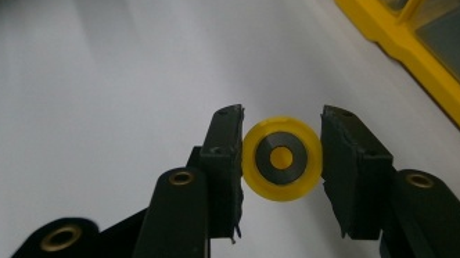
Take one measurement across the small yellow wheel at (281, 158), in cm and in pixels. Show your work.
True size ≈ 2.4 cm
Edges: (281, 117), (281, 200)
Size in the image = 200 - 117 = 83 px
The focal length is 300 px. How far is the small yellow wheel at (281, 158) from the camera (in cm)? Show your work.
Depth = focal length × true size / size in the image = 300 × 2.4 / 83 = 8.7 cm
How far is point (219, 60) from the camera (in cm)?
24.2
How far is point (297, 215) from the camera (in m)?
0.189
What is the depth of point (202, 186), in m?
0.064
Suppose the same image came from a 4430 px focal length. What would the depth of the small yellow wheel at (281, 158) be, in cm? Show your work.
Depth = focal length × true size / size in the image = 4430 × 2.4 / 83 = 128.1 cm
